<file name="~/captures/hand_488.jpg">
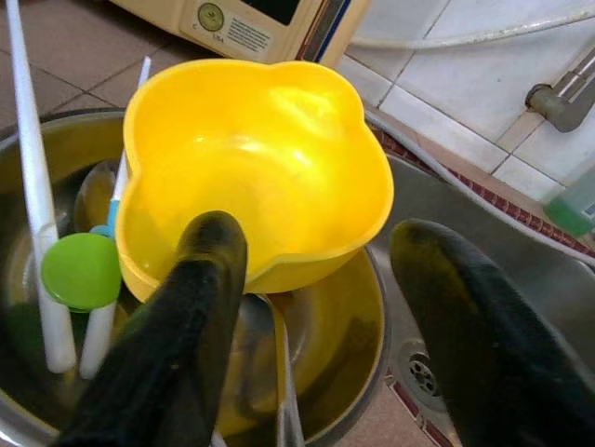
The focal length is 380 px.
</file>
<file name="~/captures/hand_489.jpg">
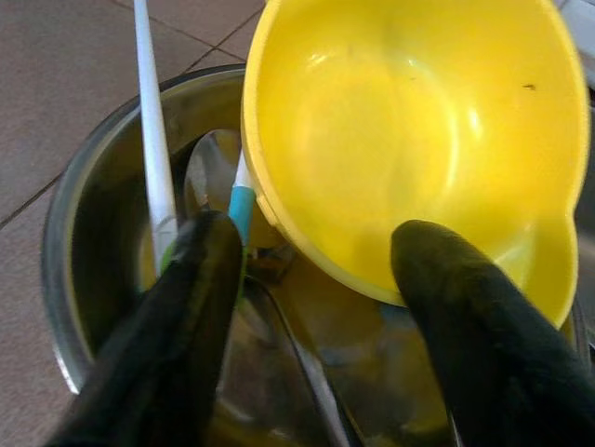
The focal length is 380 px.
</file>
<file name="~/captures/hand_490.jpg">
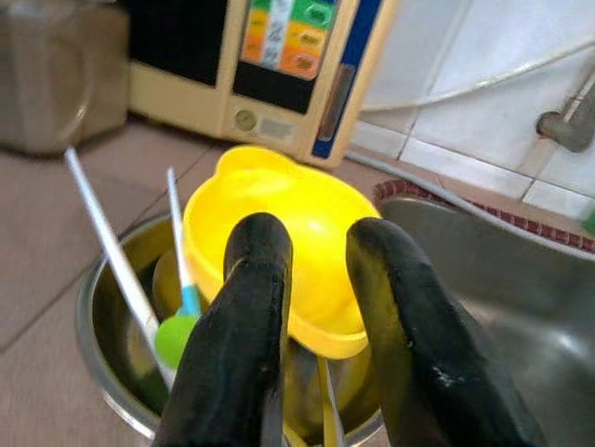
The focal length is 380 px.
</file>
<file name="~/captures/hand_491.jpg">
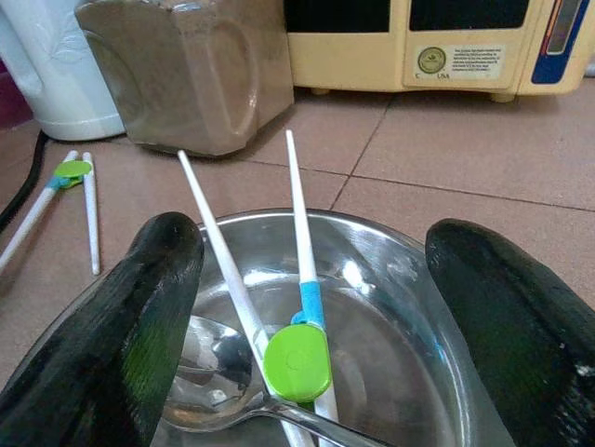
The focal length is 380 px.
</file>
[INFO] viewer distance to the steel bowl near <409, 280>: 14.9 centimetres
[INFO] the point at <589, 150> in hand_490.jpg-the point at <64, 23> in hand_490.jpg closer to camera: The point at <64, 23> in hand_490.jpg
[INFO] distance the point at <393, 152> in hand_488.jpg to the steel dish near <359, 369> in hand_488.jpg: 31.1 centimetres
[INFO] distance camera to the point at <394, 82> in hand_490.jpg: 46.6 centimetres
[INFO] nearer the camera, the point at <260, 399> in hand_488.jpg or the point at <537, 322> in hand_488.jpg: The point at <537, 322> in hand_488.jpg
